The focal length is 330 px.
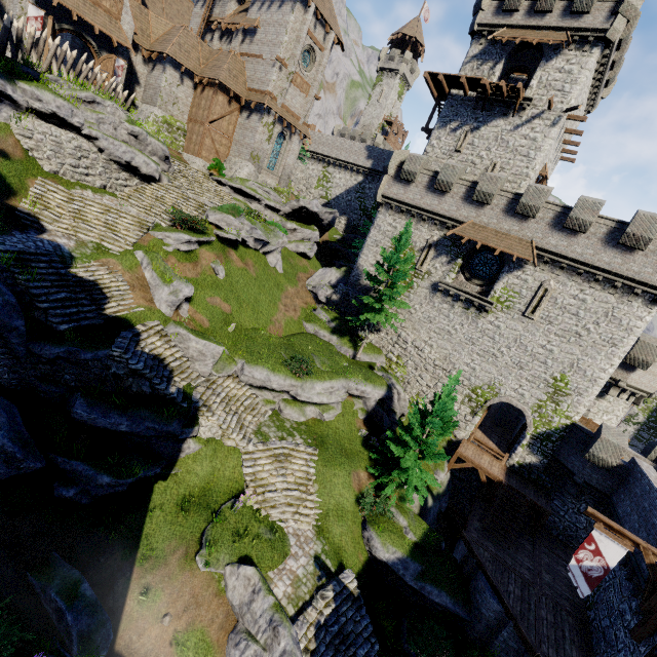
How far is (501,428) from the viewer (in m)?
29.8

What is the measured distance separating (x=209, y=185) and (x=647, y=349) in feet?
117

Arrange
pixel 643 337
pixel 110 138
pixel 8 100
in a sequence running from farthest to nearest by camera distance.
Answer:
pixel 643 337 > pixel 110 138 > pixel 8 100

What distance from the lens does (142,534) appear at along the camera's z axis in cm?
1334

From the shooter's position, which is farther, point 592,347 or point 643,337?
point 643,337

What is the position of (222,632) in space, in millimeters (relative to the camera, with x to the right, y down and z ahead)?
(-3800, 10887, 11750)

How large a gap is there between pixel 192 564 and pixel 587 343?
2464cm

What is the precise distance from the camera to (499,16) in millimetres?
27047

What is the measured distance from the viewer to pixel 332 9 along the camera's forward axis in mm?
31250

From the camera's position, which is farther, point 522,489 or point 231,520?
point 522,489

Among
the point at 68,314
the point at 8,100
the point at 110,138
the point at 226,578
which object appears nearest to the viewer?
the point at 226,578

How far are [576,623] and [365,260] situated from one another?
25429 millimetres

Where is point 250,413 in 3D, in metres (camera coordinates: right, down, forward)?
(-4.45, 4.86, 18.86)

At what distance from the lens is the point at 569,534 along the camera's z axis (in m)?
21.1

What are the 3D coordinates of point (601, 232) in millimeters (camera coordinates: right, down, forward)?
(16620, -5853, 20031)

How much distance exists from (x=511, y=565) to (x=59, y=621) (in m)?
19.8

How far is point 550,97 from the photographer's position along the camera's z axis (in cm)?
2583

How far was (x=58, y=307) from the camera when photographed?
44.2 feet

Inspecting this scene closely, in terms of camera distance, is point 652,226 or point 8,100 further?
point 652,226

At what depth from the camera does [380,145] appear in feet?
203

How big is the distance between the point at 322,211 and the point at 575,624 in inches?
1372

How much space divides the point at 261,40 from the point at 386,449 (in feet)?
119

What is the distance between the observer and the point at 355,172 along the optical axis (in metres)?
43.5
